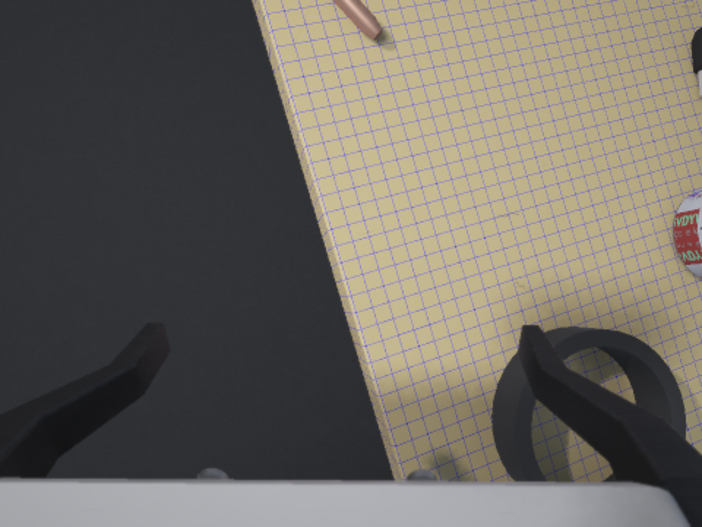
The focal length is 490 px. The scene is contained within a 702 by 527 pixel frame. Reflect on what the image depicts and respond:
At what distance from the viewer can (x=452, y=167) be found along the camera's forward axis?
0.811 feet

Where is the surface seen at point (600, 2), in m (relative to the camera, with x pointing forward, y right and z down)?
(0.268, 0.142, -0.148)

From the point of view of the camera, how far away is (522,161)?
9.98 inches

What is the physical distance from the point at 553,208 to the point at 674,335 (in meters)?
0.100

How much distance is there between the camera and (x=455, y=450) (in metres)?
0.237

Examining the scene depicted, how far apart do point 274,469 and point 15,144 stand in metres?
0.707

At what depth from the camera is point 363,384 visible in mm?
910

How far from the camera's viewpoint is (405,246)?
24.0cm

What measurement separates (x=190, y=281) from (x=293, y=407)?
0.950ft

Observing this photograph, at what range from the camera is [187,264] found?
877 millimetres

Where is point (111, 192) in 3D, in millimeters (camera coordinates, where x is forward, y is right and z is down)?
(866, -412, -122)

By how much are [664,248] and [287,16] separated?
23.6 cm

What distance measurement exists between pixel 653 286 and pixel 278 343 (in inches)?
27.94

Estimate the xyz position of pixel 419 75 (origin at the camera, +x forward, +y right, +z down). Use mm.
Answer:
(248, 35, -96)

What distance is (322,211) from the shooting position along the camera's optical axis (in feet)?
0.777

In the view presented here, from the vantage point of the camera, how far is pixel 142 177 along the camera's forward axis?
34.47 inches

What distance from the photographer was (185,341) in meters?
0.867

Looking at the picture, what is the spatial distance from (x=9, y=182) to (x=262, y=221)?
41.3 cm
